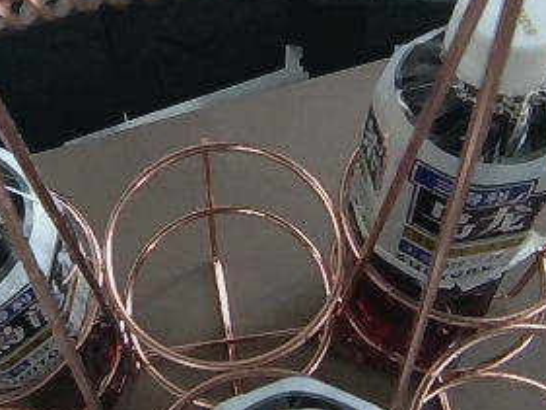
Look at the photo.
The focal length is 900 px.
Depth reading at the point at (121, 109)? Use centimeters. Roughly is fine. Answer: 53cm
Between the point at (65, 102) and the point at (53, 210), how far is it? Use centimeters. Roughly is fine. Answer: 30cm
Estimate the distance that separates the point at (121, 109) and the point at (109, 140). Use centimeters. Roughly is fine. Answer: 6cm
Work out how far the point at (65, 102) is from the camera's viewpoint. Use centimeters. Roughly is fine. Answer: 50cm
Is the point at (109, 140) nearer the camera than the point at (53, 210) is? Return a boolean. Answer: false
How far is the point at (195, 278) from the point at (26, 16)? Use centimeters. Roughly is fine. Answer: 32cm
